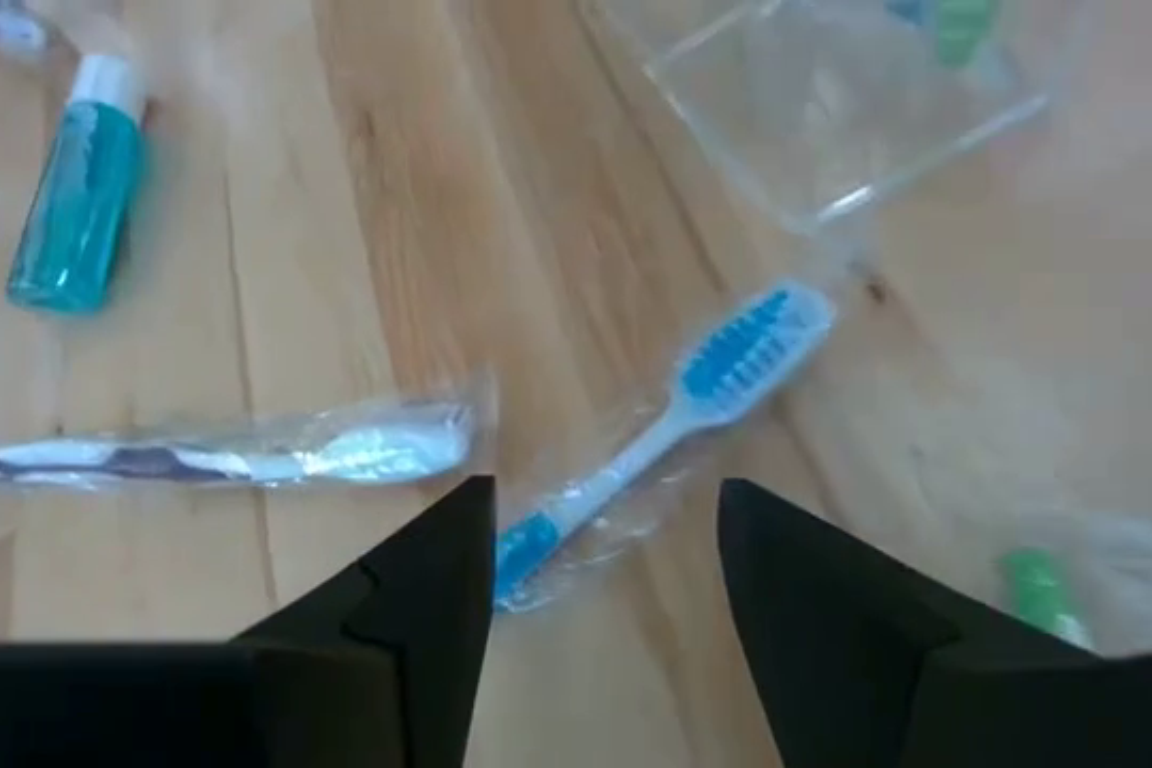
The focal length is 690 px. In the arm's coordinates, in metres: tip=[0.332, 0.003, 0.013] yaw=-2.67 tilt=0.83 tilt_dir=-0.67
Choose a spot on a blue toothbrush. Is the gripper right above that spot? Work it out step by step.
Blue toothbrush: pixel (681, 417)
Where the gripper would land: (656, 531)
Gap right in the picture: about 0.008 m
Gap up in the picture: about 0.020 m
Picture right, in the arm's axes = (cos(yaw), sin(yaw)) = (cos(-2.67), sin(-2.67)) = (-0.891, -0.454)
Picture up, in the arm's axes = (-sin(yaw), cos(yaw)) = (0.454, -0.891)
Move = gap right * picture right + gap up * picture up = 0.008 * (-0.891, -0.454) + 0.020 * (0.454, -0.891) = (0.002, -0.021) m
Goal = tip + move = (0.332, 0.003) + (0.002, -0.021) = (0.334, -0.018) m
Length of the move = sqrt(0.002^2 + (-0.021)^2) = 0.021 m
Lined up (within 0.02 m)? 0.021 >= 0.02, so no
